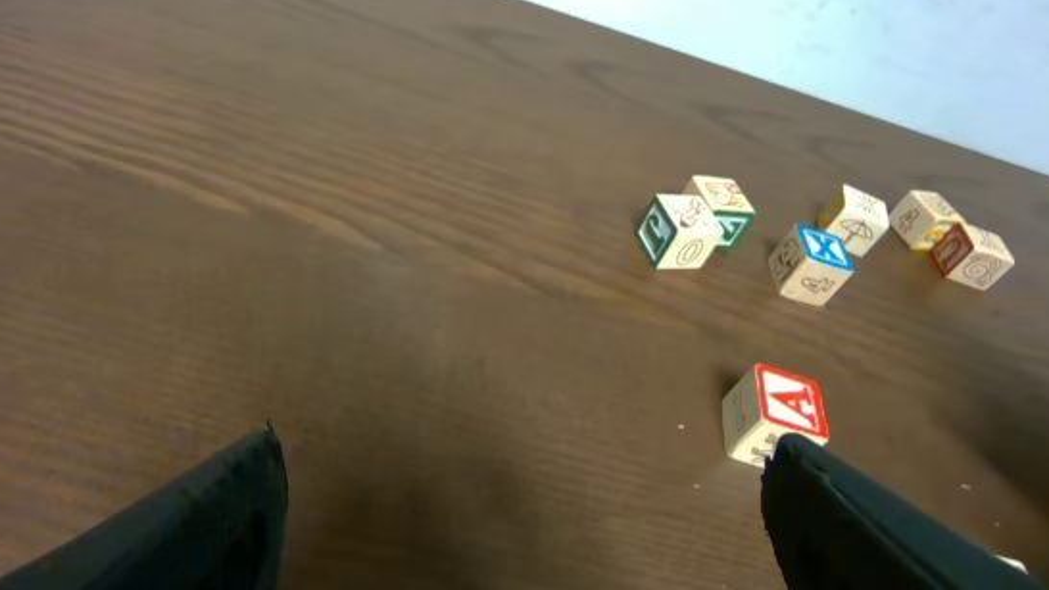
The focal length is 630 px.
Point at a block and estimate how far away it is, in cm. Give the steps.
Pixel: (773, 400)
Edge pixels: (723, 422), (821, 402)
Apparent size = sqrt((821 - 723)^2 + (422 - 402)^2) = 100 px
Actual size ≈ 4.0 cm
Depth = focal length * actual size / apparent size = 630 * 4.0 / 100 = 25.2 cm
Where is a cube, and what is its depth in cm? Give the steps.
Pixel: (853, 218)
Edge pixels: (835, 201), (879, 238)
Apparent size = sqrt((879 - 835)^2 + (238 - 201)^2) = 57 px
Actual size ≈ 3.6 cm
Depth = focal length * actual size / apparent size = 630 * 3.6 / 57 = 39.8 cm
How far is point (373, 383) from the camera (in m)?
0.24
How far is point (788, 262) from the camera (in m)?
0.35
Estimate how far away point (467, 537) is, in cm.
20.7
